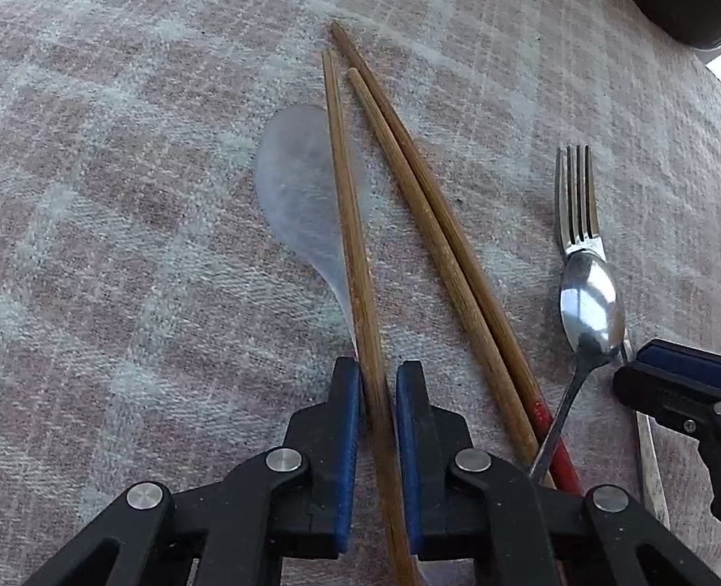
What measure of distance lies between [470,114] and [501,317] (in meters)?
0.08

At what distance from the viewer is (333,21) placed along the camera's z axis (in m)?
0.16

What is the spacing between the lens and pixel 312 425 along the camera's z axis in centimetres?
9.5

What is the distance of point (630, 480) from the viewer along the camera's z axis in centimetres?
14.8

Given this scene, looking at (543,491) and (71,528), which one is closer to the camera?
(543,491)

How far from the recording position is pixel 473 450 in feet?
0.27

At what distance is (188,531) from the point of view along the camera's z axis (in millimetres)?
68

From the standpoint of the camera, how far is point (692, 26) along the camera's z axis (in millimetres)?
231

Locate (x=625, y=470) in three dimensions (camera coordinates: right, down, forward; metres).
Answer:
(0.105, 0.074, 0.148)

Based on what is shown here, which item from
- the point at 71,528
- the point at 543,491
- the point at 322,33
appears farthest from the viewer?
the point at 322,33

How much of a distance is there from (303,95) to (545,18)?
0.519 feet

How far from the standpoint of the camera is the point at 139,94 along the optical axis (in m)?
0.13

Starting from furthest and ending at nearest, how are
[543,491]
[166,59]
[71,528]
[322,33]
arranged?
1. [322,33]
2. [166,59]
3. [71,528]
4. [543,491]

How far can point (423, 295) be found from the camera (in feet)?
0.47

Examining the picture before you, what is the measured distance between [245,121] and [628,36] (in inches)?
10.35

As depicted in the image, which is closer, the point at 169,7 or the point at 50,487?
the point at 50,487

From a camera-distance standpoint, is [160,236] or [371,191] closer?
[160,236]

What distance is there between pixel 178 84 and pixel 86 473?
0.13 m

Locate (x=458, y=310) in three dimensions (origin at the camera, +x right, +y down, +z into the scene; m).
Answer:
(0.031, 0.006, 0.142)

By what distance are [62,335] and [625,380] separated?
7.49 inches

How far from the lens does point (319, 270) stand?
13.4 centimetres

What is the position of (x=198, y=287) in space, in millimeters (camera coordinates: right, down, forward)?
(-47, -1, 124)
